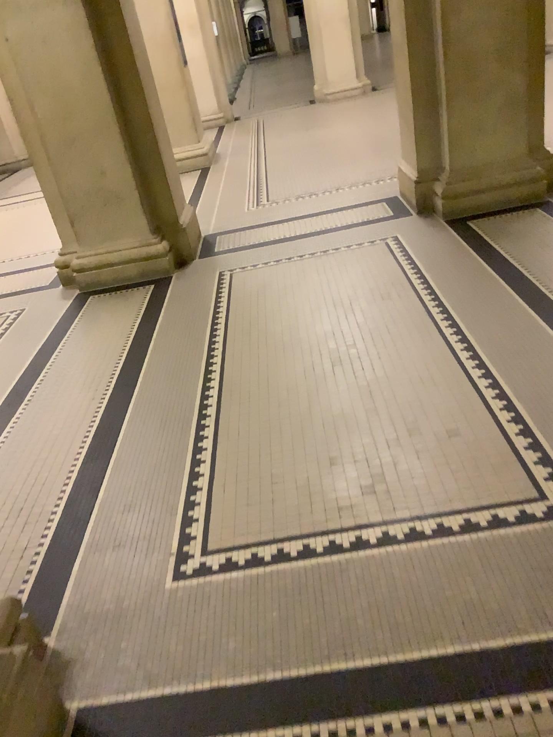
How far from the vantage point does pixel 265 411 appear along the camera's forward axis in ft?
8.28

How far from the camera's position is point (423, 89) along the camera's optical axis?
4.11m

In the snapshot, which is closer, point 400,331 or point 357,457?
point 357,457

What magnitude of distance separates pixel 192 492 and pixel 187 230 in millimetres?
2809

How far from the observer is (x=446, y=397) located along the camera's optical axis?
93.3 inches

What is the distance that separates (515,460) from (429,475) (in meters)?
0.28

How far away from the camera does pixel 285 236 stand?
183 inches

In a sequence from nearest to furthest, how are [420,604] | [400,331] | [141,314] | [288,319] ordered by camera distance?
1. [420,604]
2. [400,331]
3. [288,319]
4. [141,314]

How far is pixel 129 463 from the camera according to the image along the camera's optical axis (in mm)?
2387

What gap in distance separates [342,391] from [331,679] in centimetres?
128

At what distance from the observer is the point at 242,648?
5.14 ft

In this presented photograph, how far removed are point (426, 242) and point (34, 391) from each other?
254 cm

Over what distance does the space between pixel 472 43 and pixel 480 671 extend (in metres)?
3.71

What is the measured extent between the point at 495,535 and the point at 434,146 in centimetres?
320

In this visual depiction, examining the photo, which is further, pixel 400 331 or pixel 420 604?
pixel 400 331

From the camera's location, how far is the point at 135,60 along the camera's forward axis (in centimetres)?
401

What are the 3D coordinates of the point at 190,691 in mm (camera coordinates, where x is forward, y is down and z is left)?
(1489, 807, 208)

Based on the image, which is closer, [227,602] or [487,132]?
[227,602]

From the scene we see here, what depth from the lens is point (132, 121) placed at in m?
4.08

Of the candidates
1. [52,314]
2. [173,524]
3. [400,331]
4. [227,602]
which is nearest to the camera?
[227,602]

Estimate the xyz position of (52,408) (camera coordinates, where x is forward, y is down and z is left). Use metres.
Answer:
(2.93, 0.23, 1.07)

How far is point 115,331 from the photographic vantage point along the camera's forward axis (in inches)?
144

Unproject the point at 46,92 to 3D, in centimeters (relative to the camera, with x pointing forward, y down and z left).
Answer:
(387, -170, 145)
